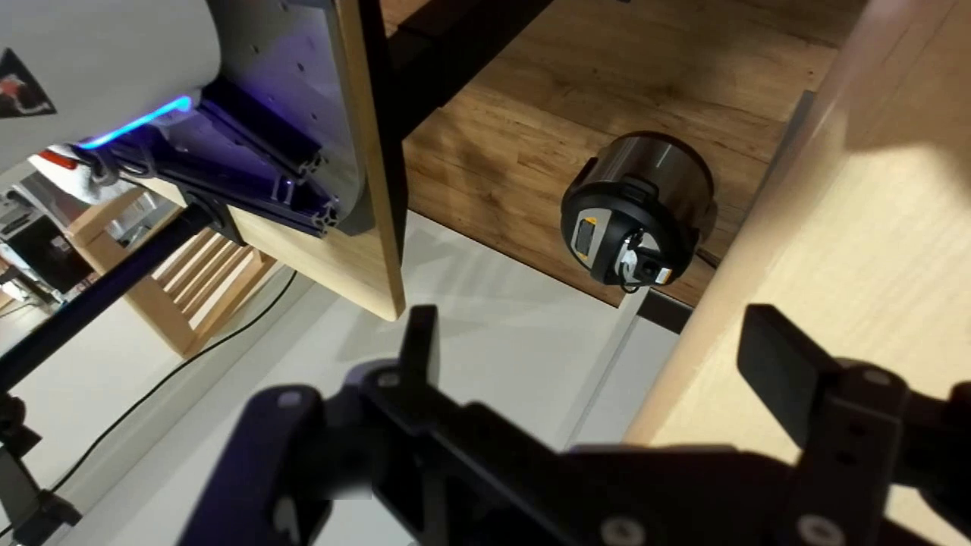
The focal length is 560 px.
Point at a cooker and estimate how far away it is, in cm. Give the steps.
Pixel: (636, 211)
Opposite edges: (595, 279), (682, 141)
Apparent size = √((682 − 595)² + (279 − 141)²) = 163 px
Real size ≈ 35.8 cm
Distance from the camera = focal length × real size / apparent size = 560 × 35.8 / 163 = 123.0 cm
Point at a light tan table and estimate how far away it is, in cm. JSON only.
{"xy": [895, 288], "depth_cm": 30.7}
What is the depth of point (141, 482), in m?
1.455
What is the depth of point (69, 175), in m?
0.713
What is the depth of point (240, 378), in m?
1.621
